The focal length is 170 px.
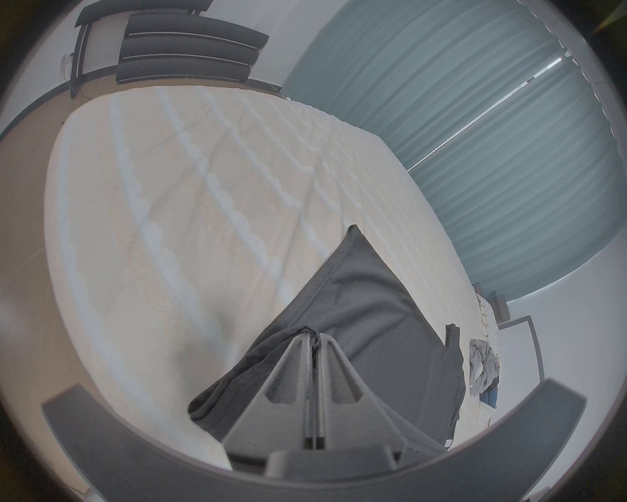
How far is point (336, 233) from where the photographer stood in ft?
0.791

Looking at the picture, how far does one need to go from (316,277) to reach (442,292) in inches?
19.38

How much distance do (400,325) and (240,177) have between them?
1.029ft

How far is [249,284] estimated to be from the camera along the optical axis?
142 mm

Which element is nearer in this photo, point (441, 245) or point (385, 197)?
point (385, 197)

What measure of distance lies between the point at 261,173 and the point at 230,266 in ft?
0.441

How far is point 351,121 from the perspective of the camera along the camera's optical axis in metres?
1.303

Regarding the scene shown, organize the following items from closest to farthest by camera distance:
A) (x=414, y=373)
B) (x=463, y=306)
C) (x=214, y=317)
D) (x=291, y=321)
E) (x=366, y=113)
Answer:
(x=214, y=317), (x=291, y=321), (x=414, y=373), (x=463, y=306), (x=366, y=113)

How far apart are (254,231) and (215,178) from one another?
0.076 metres

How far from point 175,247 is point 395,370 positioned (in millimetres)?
299

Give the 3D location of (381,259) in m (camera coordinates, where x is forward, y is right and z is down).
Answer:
(0.272, 0.116, 0.014)

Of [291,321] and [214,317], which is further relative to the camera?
[291,321]

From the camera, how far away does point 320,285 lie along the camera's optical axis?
18.4 centimetres

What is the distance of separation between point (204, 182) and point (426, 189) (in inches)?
62.39

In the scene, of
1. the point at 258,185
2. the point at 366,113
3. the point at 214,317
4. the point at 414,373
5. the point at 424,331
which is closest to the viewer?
the point at 214,317

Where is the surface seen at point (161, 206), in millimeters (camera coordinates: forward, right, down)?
(117, -133, -40)

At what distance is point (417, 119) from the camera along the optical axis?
0.997m

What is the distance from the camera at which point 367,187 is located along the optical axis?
393mm

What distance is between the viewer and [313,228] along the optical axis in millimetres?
219

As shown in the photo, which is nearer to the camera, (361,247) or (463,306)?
(361,247)

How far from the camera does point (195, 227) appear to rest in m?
0.131

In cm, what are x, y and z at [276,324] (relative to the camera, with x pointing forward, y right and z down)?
(14.0, -3.1, 6.4)

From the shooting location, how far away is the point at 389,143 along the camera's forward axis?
1.223m
